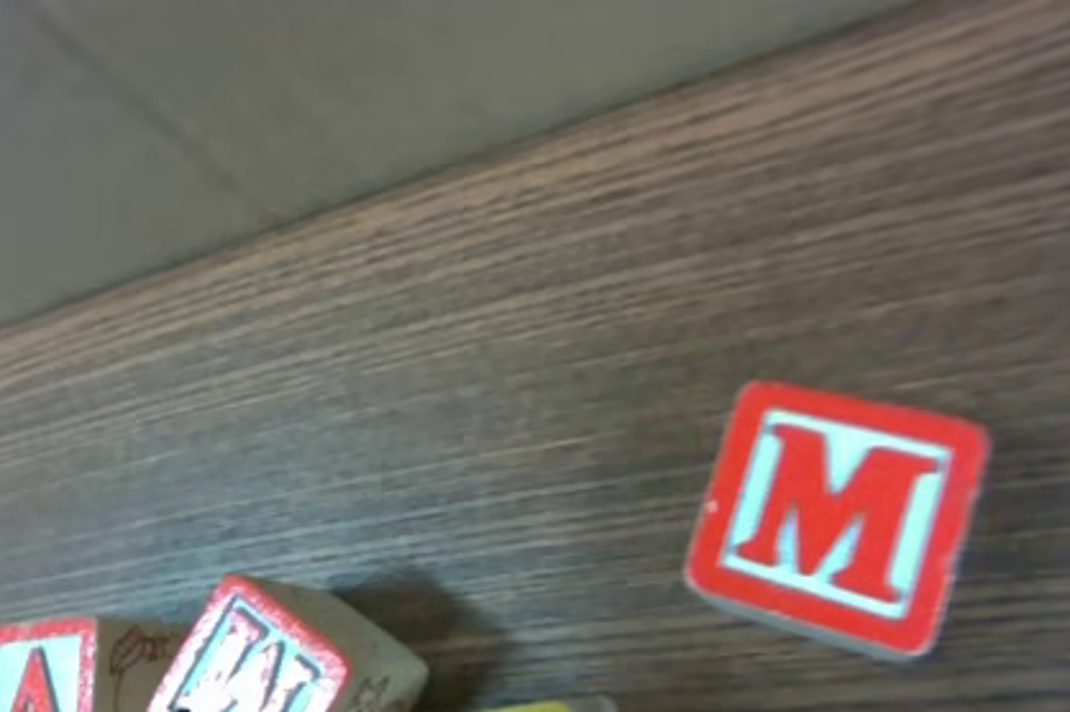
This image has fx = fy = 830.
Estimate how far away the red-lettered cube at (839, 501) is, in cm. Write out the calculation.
True span: about 3.2 cm
Edges: (803, 631), (867, 402)
Span in pixels = sqrt((867 - 803)^2 + (631 - 402)^2) = 238 px
Distance = focal length * true span / span in pixels = 830 * 3.2 / 238 = 11.2 cm
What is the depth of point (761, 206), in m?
0.158
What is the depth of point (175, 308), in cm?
21.2
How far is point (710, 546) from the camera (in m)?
0.115
